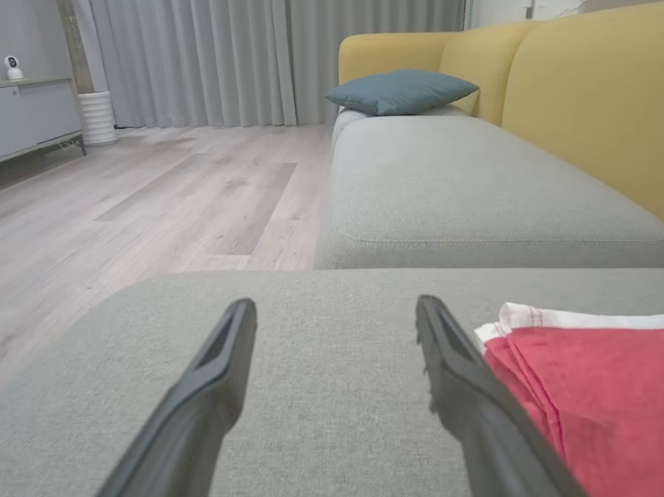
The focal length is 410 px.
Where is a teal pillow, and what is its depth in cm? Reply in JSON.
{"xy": [405, 91], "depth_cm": 157.6}
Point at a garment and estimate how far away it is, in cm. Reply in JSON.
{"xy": [661, 415], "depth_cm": 18.0}
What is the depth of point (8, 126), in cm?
206.6
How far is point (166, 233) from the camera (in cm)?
148.6
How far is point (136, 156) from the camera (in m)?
2.669
